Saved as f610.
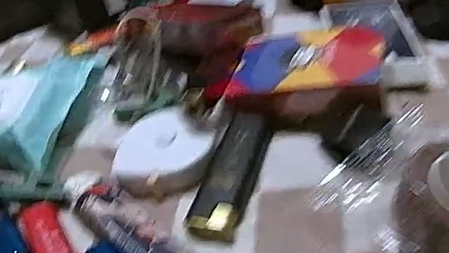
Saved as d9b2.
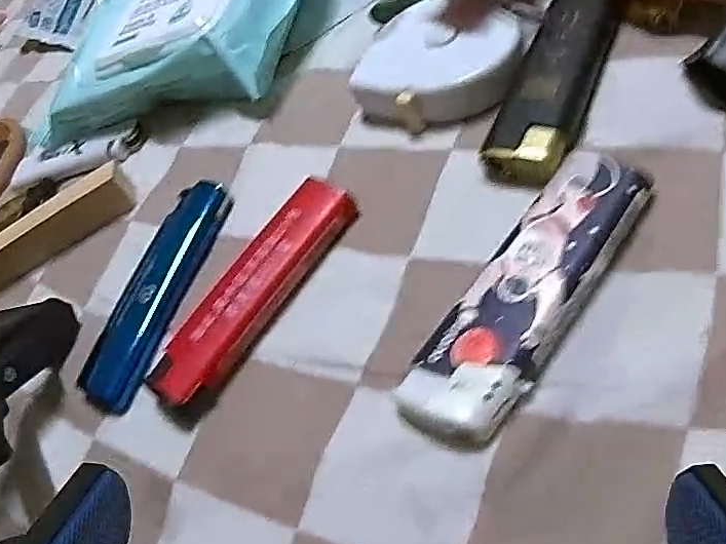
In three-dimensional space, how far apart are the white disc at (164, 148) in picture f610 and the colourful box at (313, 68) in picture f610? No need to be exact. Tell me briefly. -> About 9cm, straight-line.
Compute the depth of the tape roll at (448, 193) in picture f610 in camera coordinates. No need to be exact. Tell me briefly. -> 14cm from the camera.
